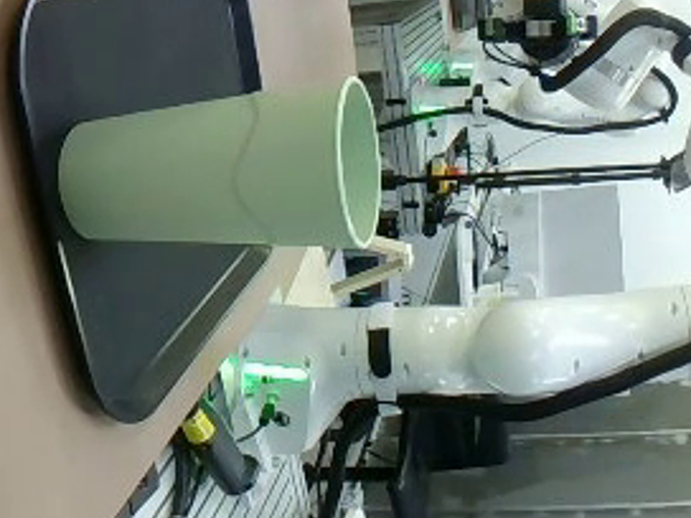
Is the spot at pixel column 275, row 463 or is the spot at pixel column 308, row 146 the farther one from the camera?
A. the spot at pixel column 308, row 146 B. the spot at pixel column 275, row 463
B
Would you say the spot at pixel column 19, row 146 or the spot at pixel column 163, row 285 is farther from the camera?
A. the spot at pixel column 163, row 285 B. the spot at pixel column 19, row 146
A
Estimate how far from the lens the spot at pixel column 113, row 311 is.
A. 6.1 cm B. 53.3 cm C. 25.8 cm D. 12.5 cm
B
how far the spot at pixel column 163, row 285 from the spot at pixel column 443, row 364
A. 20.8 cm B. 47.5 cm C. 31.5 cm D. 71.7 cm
B
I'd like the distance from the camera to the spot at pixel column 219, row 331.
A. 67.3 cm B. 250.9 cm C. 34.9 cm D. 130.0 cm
A
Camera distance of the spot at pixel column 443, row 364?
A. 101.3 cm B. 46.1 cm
A
